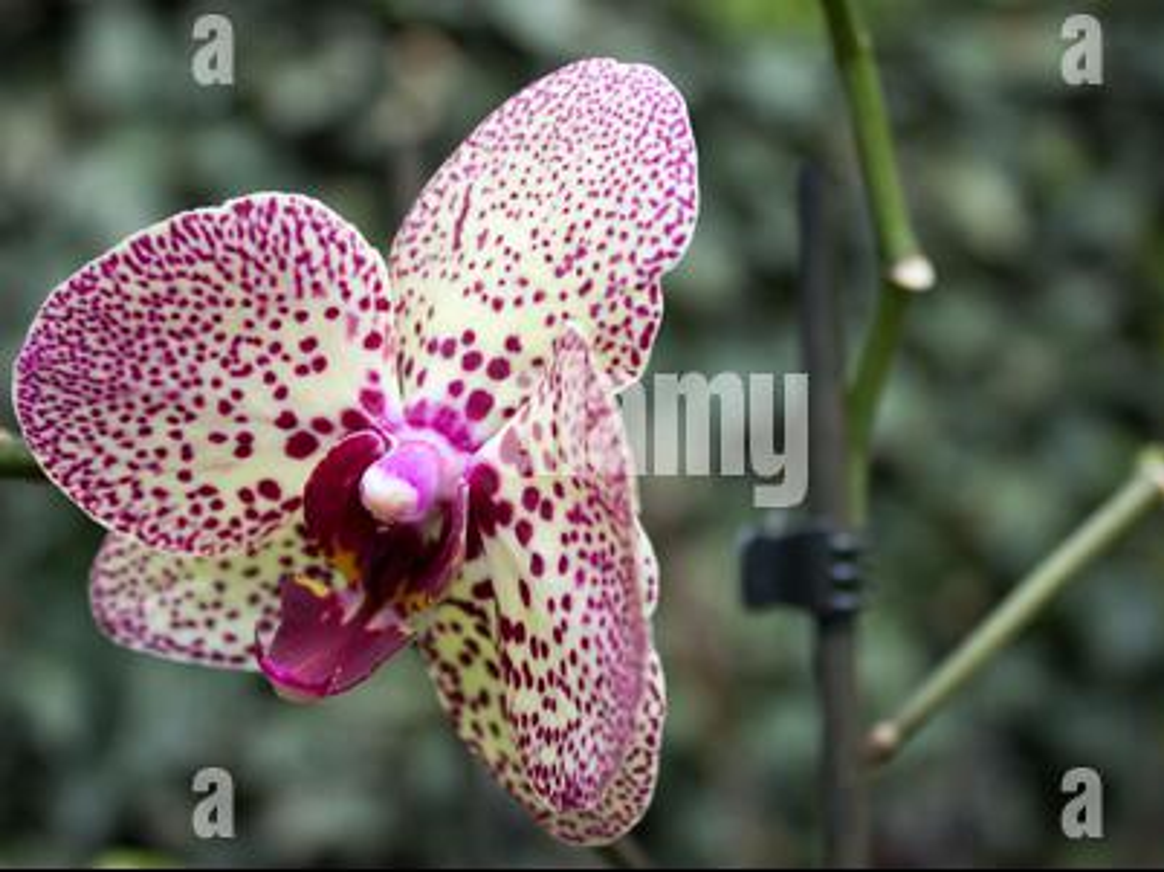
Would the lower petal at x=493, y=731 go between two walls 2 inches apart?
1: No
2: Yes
2
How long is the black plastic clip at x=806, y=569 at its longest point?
0.7 inches
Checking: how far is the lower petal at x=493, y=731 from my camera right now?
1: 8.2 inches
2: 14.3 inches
2
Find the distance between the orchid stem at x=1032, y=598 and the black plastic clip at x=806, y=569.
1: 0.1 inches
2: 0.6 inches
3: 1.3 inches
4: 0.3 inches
3
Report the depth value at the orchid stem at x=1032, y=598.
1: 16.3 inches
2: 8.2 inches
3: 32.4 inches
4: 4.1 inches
1
